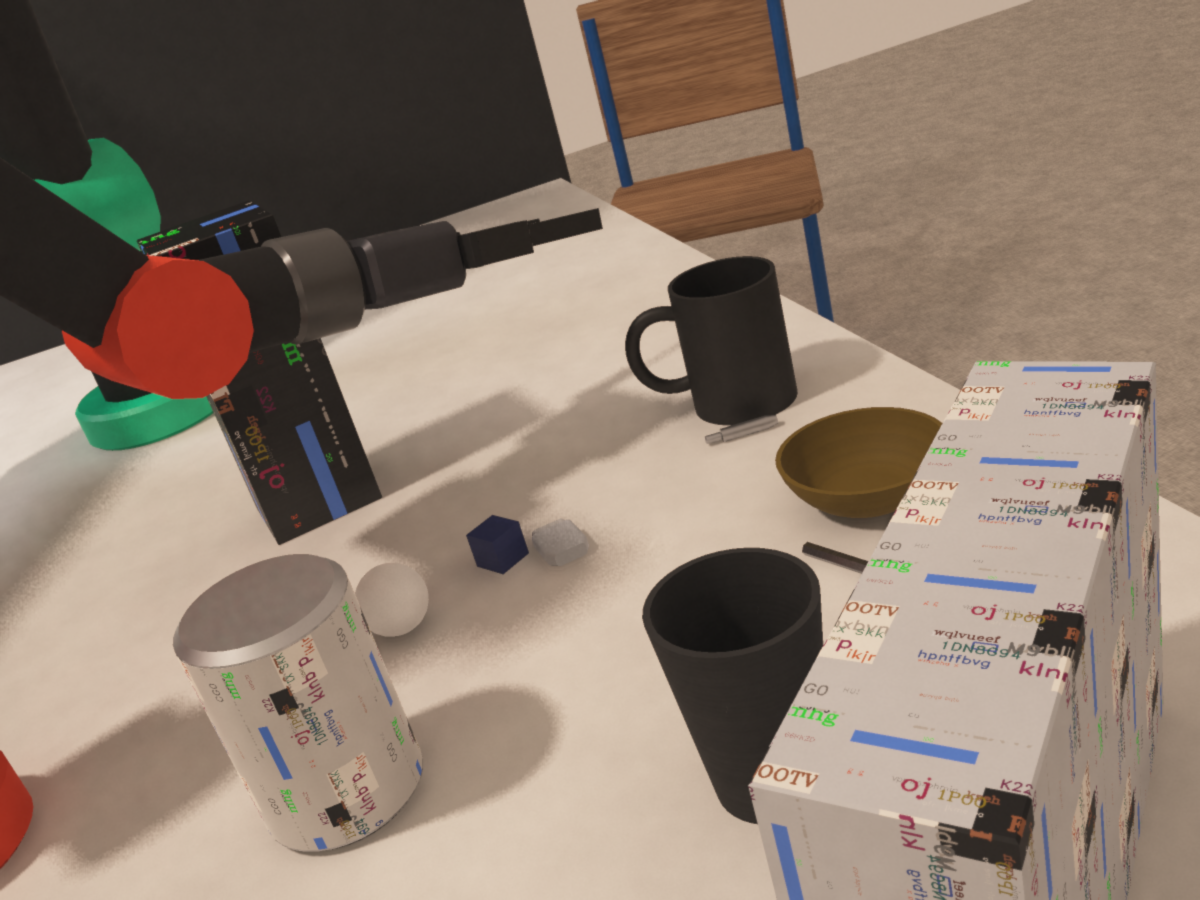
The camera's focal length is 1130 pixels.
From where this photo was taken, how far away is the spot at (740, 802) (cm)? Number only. 43.7
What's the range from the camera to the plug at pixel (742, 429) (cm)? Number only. 71.7
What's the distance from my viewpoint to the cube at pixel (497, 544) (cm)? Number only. 64.1
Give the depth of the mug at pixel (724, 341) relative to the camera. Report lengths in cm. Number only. 71.0
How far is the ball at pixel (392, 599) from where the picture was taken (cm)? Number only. 59.5
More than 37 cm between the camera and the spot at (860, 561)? Yes.
